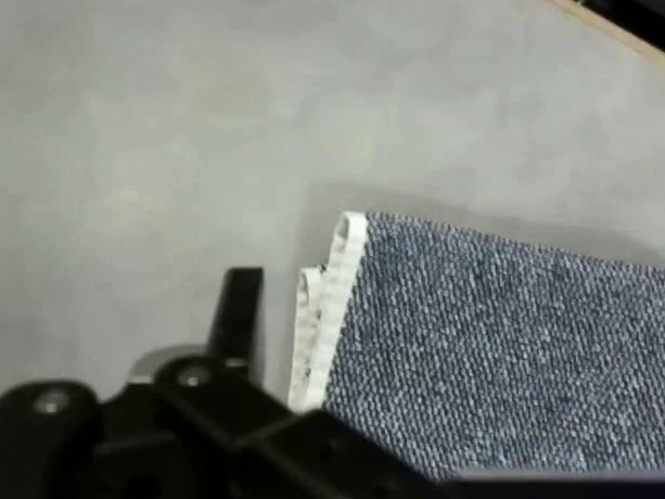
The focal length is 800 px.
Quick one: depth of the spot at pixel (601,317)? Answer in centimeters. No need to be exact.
~37cm
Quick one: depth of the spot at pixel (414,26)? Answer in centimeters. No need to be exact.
~41cm
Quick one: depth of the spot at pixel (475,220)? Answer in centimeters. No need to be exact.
~41cm
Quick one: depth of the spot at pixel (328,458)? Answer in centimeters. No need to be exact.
~9cm
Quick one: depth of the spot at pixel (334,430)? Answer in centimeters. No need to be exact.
~10cm
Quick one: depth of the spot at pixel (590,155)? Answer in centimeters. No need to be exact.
~43cm
